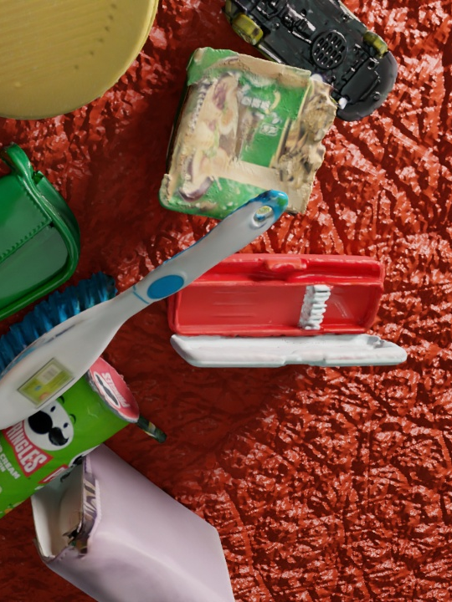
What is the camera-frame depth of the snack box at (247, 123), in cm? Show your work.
Opposite edges: (257, 57), (221, 218)
True size across the view: about 12.9 cm
Size in pixels = sqrt((257 - 221)^2 + (218 - 57)^2) = 165 px
Focal length: about 770 px
Distance = focal length * true size / size in pixels = 770 * 12.9 / 165 = 60.2 cm
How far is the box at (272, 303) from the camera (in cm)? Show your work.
Opposite edges: (167, 309), (378, 309)
True size across the view: about 18.5 cm
Size in pixels = 378 - 167 = 211 px
Distance = focal length * true size / size in pixels = 770 * 18.5 / 211 = 67.5 cm
